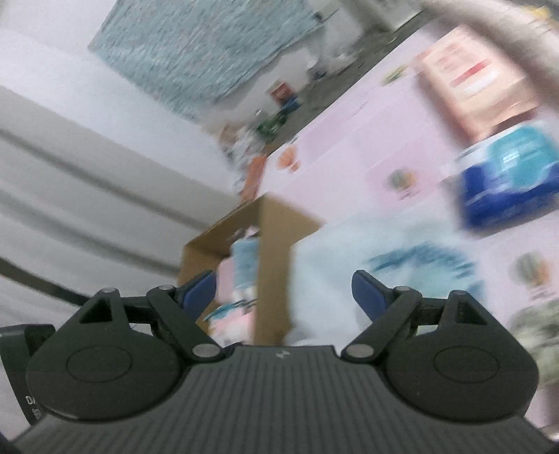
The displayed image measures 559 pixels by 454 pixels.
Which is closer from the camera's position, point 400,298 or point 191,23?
point 400,298

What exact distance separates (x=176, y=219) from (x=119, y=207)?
47.6cm

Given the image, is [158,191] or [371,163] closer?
[371,163]

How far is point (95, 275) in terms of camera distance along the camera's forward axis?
4.024 feet

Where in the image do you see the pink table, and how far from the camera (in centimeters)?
(349, 139), 46.0 centimeters

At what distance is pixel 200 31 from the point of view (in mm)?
1412

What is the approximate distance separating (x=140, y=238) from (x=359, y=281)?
1.81 m

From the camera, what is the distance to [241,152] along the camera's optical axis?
6.663ft

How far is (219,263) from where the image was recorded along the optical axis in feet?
2.00

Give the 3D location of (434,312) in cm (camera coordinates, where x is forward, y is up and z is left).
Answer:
(8.0, -3.2, -5.5)

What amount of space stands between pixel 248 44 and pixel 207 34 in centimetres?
31.8

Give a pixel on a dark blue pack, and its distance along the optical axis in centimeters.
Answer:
(507,182), 19.2 centimeters

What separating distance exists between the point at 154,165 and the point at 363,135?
5.217 ft

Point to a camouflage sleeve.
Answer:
(537,331)

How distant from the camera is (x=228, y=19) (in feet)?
4.46

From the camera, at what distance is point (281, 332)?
0.966 feet

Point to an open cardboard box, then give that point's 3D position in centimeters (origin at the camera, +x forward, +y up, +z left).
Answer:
(273, 223), at (35.3, 0.0, 1.5)

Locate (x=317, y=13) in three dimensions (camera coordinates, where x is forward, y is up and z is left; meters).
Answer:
(1.363, 1.455, -0.228)

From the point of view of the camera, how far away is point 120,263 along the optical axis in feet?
4.60

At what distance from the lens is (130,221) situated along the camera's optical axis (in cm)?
158.8
